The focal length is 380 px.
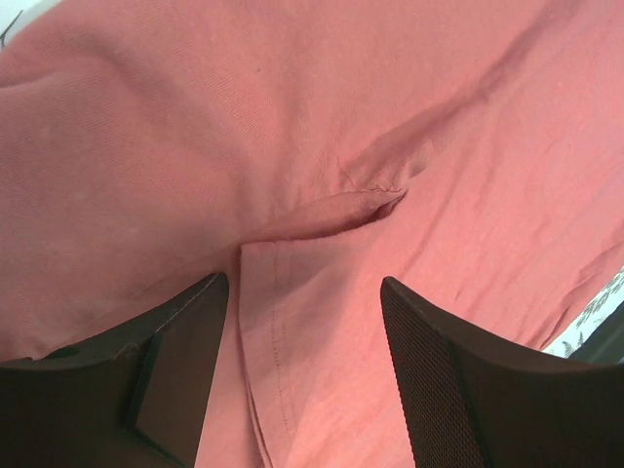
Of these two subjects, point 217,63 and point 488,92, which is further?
point 488,92

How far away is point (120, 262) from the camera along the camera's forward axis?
13.6 centimetres

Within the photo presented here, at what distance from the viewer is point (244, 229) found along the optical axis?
154 millimetres

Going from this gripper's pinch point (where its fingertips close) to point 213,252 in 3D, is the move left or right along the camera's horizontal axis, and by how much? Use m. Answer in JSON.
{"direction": "left", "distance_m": 0.035}

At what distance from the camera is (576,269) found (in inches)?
12.09

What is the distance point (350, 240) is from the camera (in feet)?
0.596

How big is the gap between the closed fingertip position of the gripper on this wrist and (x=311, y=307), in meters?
0.042

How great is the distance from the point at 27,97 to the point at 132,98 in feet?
0.088

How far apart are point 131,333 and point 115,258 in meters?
0.057

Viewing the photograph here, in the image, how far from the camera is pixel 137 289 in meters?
0.143

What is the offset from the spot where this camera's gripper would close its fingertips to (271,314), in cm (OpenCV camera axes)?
(-1.4, 1.8, 2.8)

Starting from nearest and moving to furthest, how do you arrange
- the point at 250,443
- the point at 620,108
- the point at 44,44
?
1. the point at 44,44
2. the point at 250,443
3. the point at 620,108

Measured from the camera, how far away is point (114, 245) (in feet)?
0.434

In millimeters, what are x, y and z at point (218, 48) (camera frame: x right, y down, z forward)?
(-28, -61, 123)

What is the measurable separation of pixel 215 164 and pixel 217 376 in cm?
10.0

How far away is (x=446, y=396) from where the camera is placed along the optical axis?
0.261 feet

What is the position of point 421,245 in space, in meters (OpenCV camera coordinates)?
(0.063, 0.004, 0.207)

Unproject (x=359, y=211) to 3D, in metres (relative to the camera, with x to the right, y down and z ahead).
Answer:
(0.025, -0.012, 0.177)

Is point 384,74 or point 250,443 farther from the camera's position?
point 250,443

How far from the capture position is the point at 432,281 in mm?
224

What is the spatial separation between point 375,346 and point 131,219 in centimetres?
15.5

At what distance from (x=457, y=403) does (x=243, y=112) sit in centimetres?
11.0

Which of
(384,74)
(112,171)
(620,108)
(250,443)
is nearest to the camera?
(112,171)

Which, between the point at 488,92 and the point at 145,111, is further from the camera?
the point at 488,92

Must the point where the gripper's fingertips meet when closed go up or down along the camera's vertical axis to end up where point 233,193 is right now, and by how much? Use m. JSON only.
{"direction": "up", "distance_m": 0.035}

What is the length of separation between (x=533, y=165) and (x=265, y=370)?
0.633 ft

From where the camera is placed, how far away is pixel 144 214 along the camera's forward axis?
0.133 m
